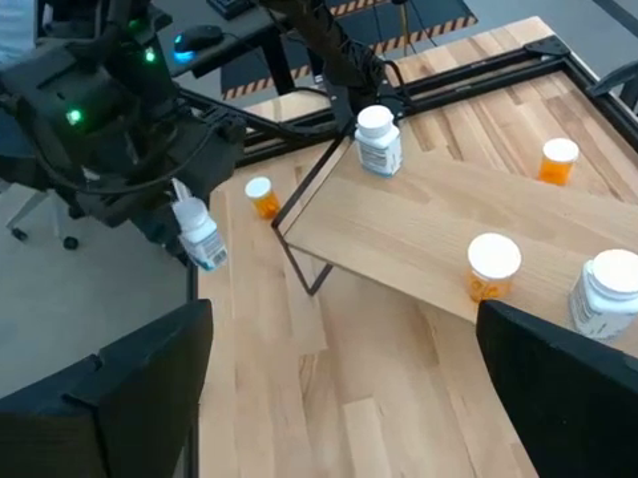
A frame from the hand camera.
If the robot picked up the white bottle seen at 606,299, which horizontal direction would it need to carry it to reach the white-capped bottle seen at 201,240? Left
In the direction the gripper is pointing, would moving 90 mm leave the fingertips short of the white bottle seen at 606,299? Yes
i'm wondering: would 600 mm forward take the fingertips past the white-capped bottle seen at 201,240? Yes
